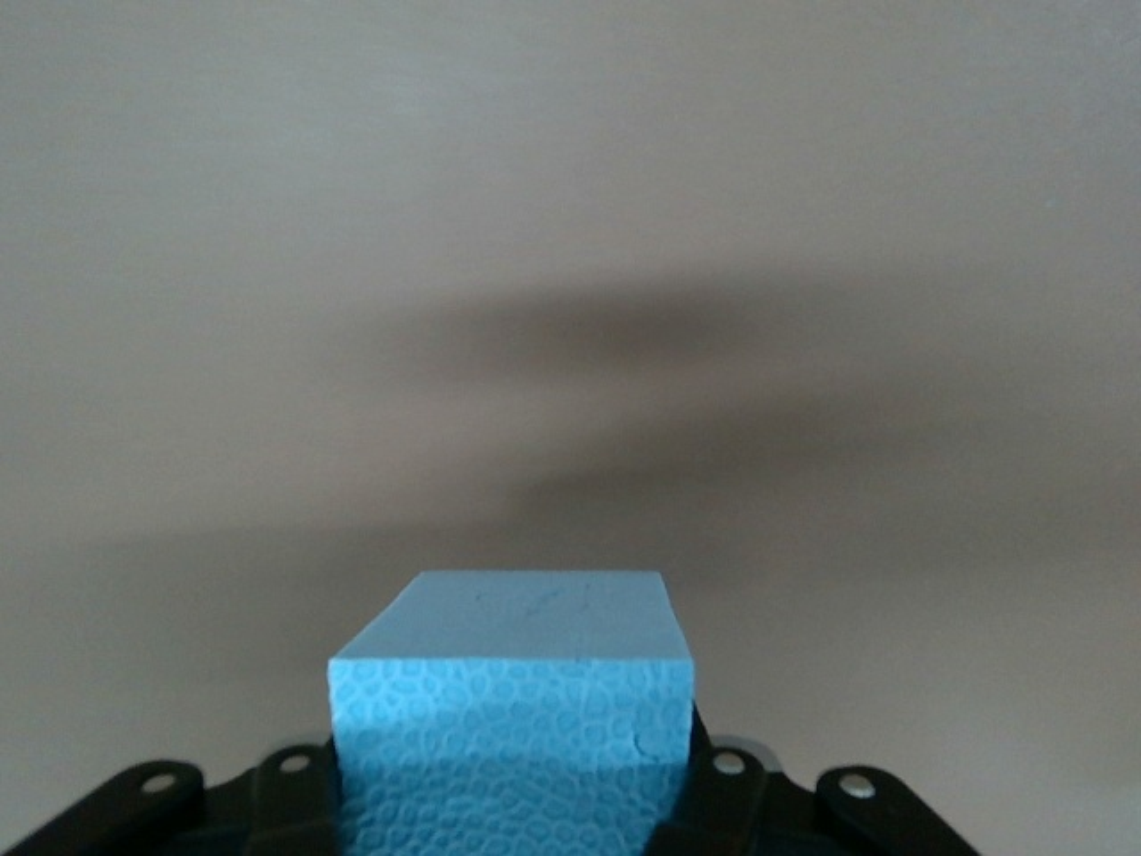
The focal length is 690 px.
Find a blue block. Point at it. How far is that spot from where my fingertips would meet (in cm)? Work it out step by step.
Where the fingertips would meet: at (532, 697), depth ≈ 16.4 cm
Blue block: at (512, 705), depth ≈ 11.2 cm
Ahead = object depth − fingertip depth = 11.2 − 16.4 = -5.2 cm
Right of the fingertips ≈ 0.0 cm
Down from the fingertips ≈ -1.9 cm
Total distance = √(ahead² + right² + down²) = √((-5.2)² + 0.0² + (-1.9)²) = 5.5 cm
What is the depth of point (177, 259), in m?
0.226
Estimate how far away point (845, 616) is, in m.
0.288
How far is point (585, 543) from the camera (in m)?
0.270
